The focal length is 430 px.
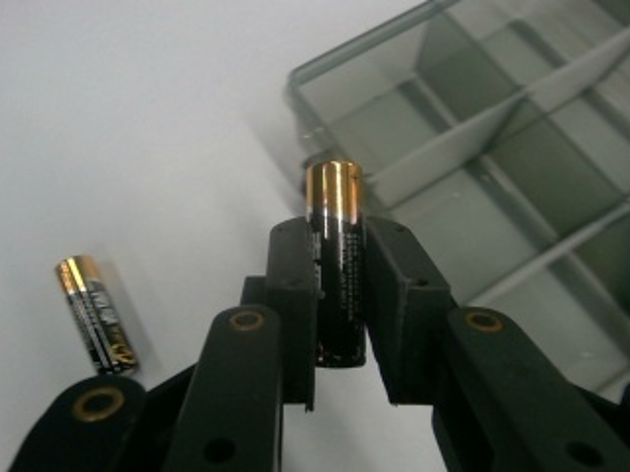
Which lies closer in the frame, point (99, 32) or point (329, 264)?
point (329, 264)

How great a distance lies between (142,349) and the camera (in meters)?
0.158

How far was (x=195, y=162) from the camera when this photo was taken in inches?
7.20

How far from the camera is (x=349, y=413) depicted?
0.150 metres

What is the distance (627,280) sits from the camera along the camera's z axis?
0.149 metres

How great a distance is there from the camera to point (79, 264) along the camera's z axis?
156mm

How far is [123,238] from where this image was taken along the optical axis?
172 millimetres

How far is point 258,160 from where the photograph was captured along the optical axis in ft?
0.601

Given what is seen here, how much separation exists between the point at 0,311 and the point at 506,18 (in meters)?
0.255

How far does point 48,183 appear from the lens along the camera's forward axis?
0.180 metres

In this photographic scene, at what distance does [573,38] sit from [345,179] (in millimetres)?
169

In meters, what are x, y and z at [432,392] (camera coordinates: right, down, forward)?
(0.021, 0.028, 0.077)

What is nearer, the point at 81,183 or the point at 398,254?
the point at 398,254

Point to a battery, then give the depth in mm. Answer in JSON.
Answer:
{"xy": [333, 258], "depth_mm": 95}

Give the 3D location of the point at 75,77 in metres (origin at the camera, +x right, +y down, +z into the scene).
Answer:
(-0.114, -0.076, 0.198)

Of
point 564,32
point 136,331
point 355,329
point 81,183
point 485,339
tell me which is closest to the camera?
point 485,339

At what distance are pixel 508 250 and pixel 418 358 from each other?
0.360 ft

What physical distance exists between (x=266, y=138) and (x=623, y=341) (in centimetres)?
15.7
